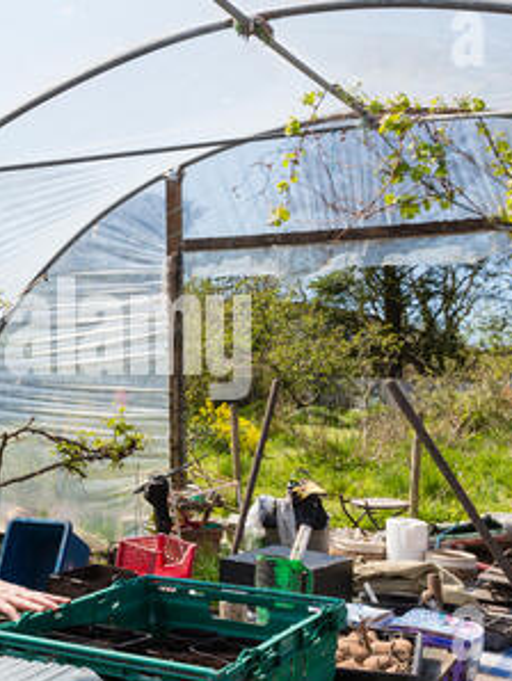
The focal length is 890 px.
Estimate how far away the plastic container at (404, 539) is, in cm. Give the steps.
Edges: (407, 517), (407, 561)
Real size ≈ 20.3 cm
Size in pixels = 561 - 517 = 44 px
Distance from the camera = focal length × real size / size in pixels = 890 × 20.3 / 44 = 410.6 cm
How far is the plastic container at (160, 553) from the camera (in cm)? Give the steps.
Edges: (115, 551), (194, 558)
Real size ≈ 37.7 cm
Size in pixels = √((194 - 115)² + (558 - 551)²) = 79 px
Distance from the camera = focal length × real size / size in pixels = 890 × 37.7 / 79 = 424.7 cm
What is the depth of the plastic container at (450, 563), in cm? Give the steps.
Edges: (430, 550), (477, 576)
Real size ≈ 24.8 cm
Size in pixels = √((477 - 430)² + (576 - 550)²) = 54 px
Distance from the camera = focal length × real size / size in pixels = 890 × 24.8 / 54 = 408.7 cm
